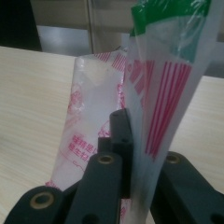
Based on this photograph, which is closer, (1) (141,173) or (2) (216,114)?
(1) (141,173)

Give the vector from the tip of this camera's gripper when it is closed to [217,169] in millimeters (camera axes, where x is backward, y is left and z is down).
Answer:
(-120, -114, 59)

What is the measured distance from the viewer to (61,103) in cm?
35.4

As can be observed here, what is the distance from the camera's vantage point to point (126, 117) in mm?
100

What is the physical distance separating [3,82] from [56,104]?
0.545 ft

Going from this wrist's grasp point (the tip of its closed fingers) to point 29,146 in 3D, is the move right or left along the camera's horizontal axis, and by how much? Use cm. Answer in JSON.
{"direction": "left", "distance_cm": 12.0}

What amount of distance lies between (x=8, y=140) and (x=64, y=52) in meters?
2.005

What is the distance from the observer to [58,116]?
1.076ft

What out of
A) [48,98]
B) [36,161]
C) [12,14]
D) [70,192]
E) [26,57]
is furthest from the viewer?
[12,14]

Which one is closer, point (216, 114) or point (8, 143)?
point (8, 143)

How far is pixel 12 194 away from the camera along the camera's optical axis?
0.726 ft

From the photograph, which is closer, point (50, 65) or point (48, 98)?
point (48, 98)

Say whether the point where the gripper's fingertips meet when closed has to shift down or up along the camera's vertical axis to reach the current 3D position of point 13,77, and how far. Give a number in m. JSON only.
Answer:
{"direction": "up", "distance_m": 0.085}

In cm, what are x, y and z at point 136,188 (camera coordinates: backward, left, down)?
(-7.6, -0.9, 2.9)

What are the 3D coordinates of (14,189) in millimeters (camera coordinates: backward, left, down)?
(-226, 110, 88)

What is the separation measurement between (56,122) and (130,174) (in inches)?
9.95

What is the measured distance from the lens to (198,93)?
1.171 feet

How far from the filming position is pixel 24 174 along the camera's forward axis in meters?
0.241

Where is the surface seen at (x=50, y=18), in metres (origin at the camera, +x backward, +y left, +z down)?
(-1.750, 0.533, -0.819)

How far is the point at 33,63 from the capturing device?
0.494 metres

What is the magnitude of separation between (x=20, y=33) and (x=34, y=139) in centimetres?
124.5

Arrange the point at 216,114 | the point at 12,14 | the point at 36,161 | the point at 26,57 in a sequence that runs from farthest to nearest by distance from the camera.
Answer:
the point at 12,14 > the point at 26,57 > the point at 216,114 > the point at 36,161

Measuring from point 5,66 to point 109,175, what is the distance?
1.715 feet

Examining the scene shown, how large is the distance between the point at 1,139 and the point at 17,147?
0.036m

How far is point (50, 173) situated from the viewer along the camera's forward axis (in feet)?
0.789

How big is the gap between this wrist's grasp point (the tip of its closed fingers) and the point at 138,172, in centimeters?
4.1

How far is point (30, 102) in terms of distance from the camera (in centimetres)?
36.4
